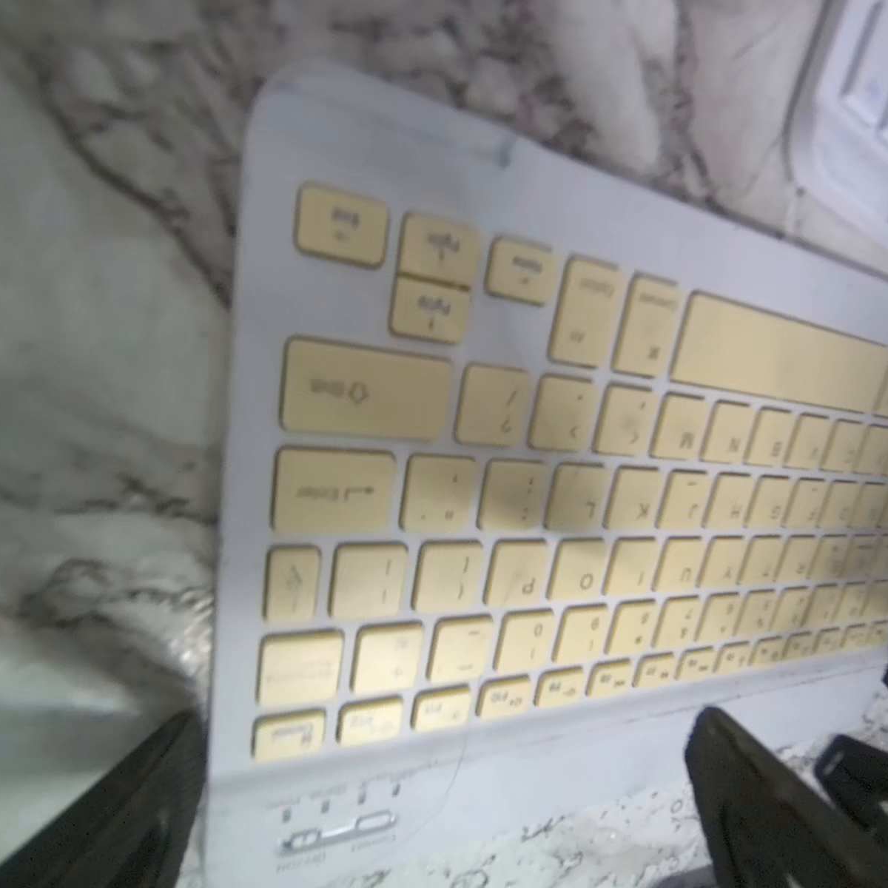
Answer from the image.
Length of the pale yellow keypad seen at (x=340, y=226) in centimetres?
1.4 centimetres
